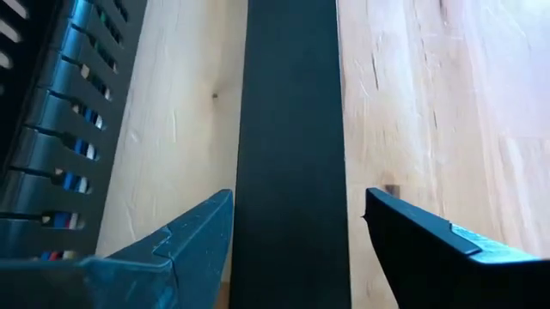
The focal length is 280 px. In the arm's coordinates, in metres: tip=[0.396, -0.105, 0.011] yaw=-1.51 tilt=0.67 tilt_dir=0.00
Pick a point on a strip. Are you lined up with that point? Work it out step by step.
Strip: at (292, 129)
Where the gripper would land, going straight down: (297, 207)
Offset right in the image: about -0.002 m
Offset up in the image: about 0.038 m
Image right, in the arm's axes = (cos(yaw), sin(yaw)) = (cos(-1.51), sin(-1.51)) = (0.061, -0.998)
Image up, in the arm's axes = (-sin(yaw), cos(yaw)) = (0.998, 0.061)
Move = offset right * image right + offset up * image up = -0.002 * (0.061, -0.998) + 0.038 * (0.998, 0.061) = (0.038, 0.004) m
Target = tip + move = (0.396, -0.105) + (0.038, 0.004) = (0.434, -0.101) m
Length of the move = sqrt(0.038^2 + 0.004^2) = 0.038 m
Lined up (within 0.02 m)? 0.038 >= 0.02, so no
